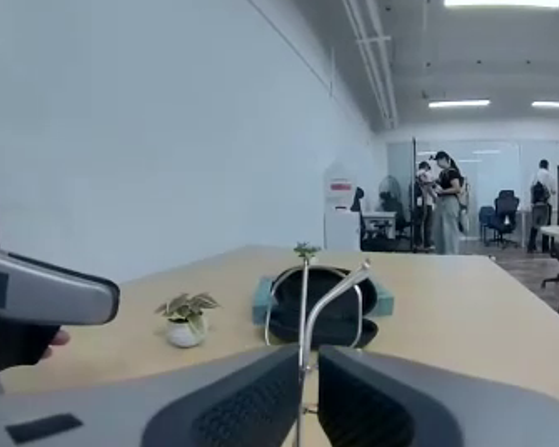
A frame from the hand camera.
Estimate the real-world distance between the case seen at (341,327) and the point at (417,281). Answer in a sentence.
Answer:
The point at (417,281) lies at a distance from the case seen at (341,327) of about 34.8 cm.
Estimate the real-world distance between the point at (468,139) and the point at (125,214). Answer in a sentence.
Answer:
The point at (125,214) lies at a distance from the point at (468,139) of about 560.1 cm.
Estimate the real-world distance between the point at (529,214) and the point at (459,317). Answer in a sentence.
Answer:
The point at (459,317) lies at a distance from the point at (529,214) of about 538.7 cm.
Estimate the real-world distance between the point at (386,70) and the point at (122,329). Answer in a sentence.
Answer:
The point at (122,329) lies at a distance from the point at (386,70) of about 386.1 cm.
